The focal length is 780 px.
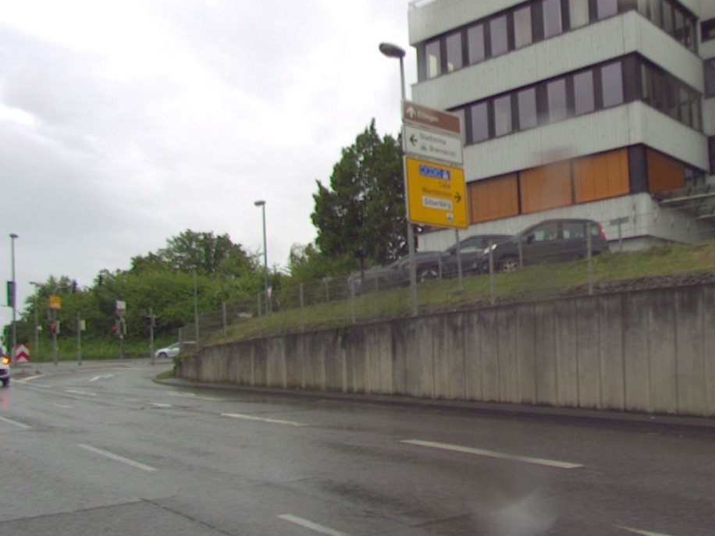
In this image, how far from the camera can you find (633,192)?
26.3 metres

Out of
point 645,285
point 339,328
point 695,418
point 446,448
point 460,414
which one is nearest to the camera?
point 695,418

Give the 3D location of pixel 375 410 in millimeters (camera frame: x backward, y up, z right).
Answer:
(-16667, -2961, 418)

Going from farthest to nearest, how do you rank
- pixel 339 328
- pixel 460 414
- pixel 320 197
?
1. pixel 320 197
2. pixel 339 328
3. pixel 460 414

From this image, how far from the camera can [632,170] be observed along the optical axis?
26416 millimetres

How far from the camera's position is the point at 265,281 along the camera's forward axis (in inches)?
3173

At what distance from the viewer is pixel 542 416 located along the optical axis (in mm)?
12858

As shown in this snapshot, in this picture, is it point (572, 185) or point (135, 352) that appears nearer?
point (572, 185)

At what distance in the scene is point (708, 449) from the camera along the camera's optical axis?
1068 cm

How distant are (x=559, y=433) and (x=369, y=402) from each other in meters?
5.27

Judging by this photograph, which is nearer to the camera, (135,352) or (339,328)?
(339,328)

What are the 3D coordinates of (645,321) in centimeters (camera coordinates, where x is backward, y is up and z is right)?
(-1182, -82, 455)

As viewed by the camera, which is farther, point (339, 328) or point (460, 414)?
point (339, 328)

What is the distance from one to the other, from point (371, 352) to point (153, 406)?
5.17 metres

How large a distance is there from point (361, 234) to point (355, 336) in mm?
17968

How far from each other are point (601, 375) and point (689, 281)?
2.11m

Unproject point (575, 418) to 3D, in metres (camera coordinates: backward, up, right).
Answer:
(-12.21, -2.38, 3.55)

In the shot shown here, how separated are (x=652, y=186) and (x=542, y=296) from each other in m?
14.5

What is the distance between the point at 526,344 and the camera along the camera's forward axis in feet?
45.9

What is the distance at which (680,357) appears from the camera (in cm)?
1122

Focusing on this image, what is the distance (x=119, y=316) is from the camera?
74224 mm

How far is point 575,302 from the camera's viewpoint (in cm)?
1305

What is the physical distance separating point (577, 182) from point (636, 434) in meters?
17.8
